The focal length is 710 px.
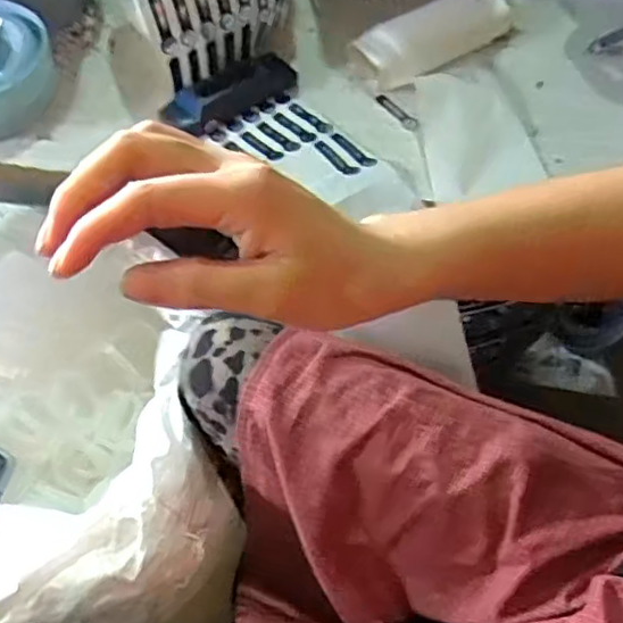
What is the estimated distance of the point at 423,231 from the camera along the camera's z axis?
1.132ft

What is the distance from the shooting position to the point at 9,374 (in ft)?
2.242

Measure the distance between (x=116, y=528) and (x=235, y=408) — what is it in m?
0.126

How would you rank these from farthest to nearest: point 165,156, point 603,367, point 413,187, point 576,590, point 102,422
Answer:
point 603,367 > point 102,422 > point 413,187 > point 576,590 > point 165,156

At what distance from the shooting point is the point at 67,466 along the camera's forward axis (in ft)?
2.089

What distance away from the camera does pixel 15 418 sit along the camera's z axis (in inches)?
24.74

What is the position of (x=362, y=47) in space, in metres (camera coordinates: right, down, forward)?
(0.045, -0.238, 0.658)

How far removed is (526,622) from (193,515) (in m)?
0.264

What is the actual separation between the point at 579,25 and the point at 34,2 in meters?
0.535

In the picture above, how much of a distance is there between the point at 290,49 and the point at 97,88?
18.6 centimetres

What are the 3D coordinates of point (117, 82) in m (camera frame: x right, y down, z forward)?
(-0.187, -0.219, 0.690)

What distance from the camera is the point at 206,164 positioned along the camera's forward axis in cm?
29.9

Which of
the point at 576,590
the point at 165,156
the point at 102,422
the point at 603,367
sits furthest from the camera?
the point at 603,367

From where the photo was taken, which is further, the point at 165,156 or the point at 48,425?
the point at 48,425

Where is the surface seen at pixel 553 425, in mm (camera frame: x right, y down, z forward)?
(191, 91, 560)

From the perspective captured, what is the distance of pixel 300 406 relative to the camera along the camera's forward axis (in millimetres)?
520

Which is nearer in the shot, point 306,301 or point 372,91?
point 306,301

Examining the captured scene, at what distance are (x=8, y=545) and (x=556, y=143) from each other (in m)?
0.556

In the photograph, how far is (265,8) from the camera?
64.7 centimetres

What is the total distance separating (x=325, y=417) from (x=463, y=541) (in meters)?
0.140

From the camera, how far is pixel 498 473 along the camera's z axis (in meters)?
0.509

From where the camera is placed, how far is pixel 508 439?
528 mm

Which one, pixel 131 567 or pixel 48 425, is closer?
pixel 131 567
